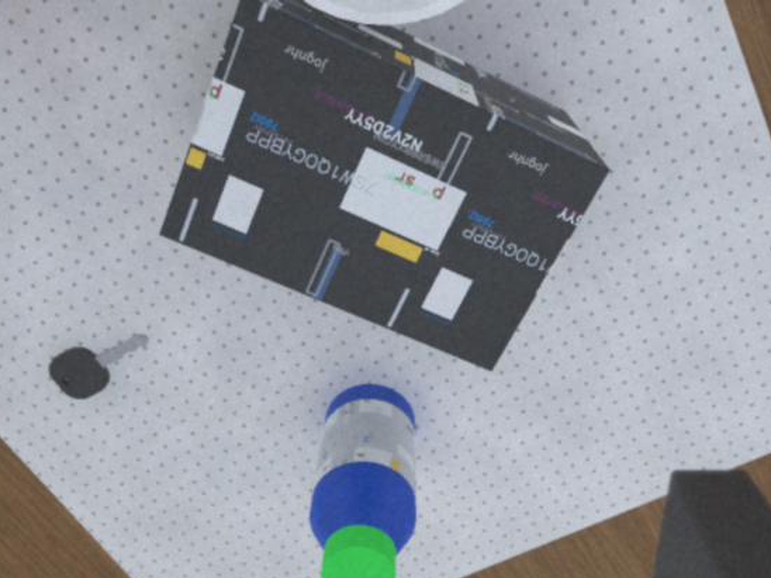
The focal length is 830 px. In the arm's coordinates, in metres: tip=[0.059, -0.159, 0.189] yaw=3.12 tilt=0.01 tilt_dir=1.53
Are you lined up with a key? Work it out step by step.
Key: at (89, 367)
Spot straight below the gripper: (378, 113)
Gap right in the image ≈ -0.148 m
Gap up in the image ≈ -0.144 m
Image right, in the arm's axes = (cos(yaw), sin(yaw)) = (cos(3.12), sin(3.12)) = (-1.000, 0.022)
Image up, in the arm's axes = (-sin(yaw), cos(yaw)) = (-0.022, -1.000)
Move = gap right · image right + gap up · image up = -0.148 · (-1.000, 0.022) + (-0.144) · (-0.022, -1.000) = (0.151, 0.141) m
Goal = tip + move = (0.059, -0.159) + (0.151, 0.141) = (0.210, -0.018) m
Length of the move = √(0.151² + 0.141²) = 0.207 m
Lined up (within 0.02 m)? 0.207 ≥ 0.02, so no
